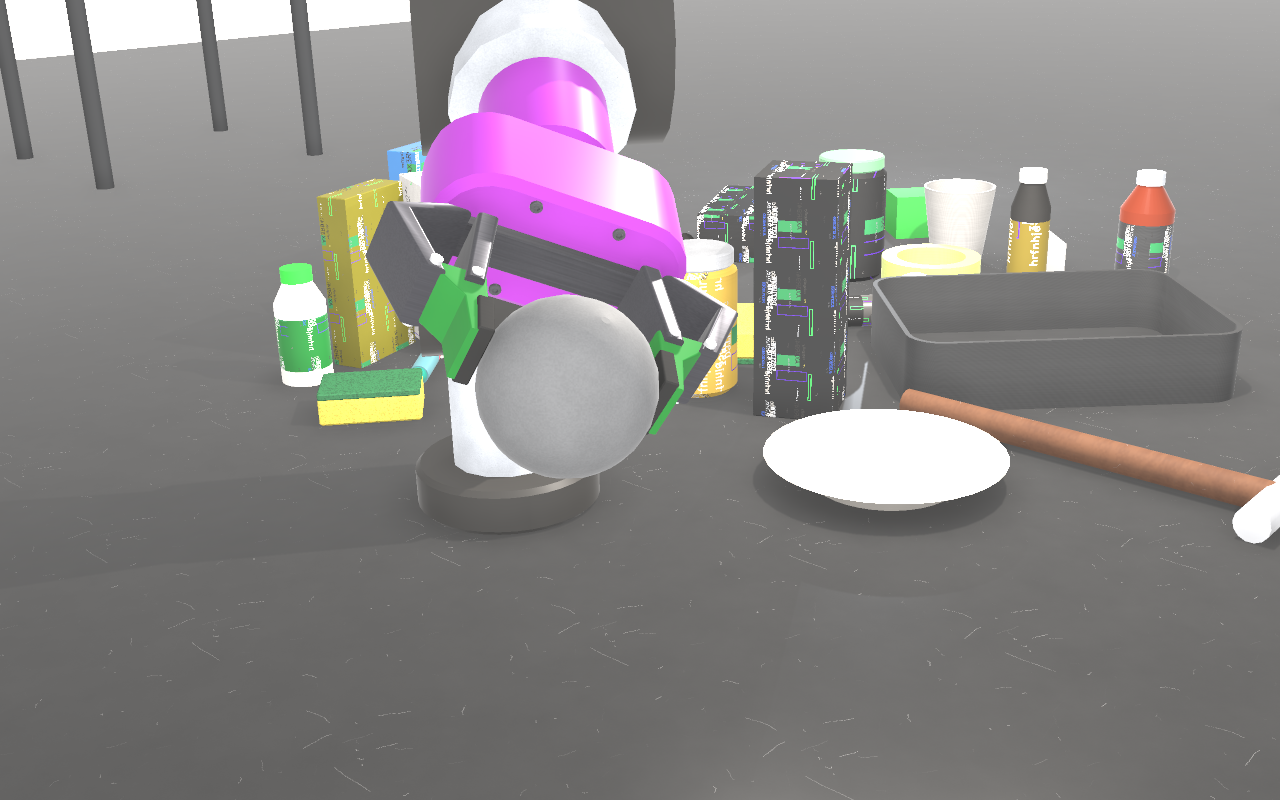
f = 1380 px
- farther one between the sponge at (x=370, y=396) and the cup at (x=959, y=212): the cup
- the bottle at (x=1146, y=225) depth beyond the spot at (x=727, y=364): 0.24 m
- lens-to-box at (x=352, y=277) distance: 1.34 m
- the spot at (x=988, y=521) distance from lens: 1.02 m
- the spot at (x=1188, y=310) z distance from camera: 1.34 m
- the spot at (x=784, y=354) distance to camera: 1.20 m
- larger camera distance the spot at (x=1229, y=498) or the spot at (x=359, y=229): the spot at (x=359, y=229)
